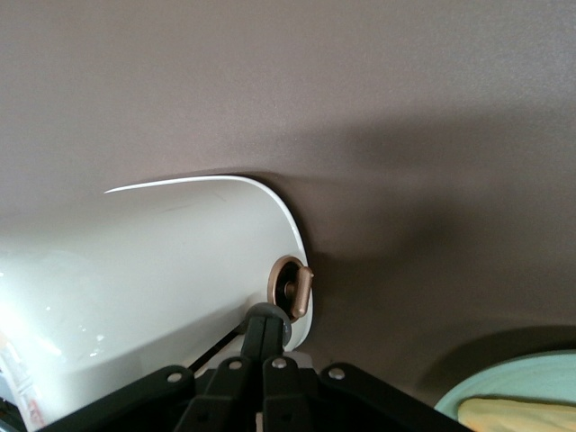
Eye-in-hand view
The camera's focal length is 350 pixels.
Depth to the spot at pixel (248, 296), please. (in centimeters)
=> About 18 cm from the camera.
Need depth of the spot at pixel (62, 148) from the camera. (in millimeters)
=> Around 358 mm.
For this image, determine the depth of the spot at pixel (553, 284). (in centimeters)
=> Approximately 17 cm.
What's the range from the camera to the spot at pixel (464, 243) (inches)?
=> 7 in from the camera.
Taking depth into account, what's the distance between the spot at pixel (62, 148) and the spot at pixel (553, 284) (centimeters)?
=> Best guess: 43 cm.
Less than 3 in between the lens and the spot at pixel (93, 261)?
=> no
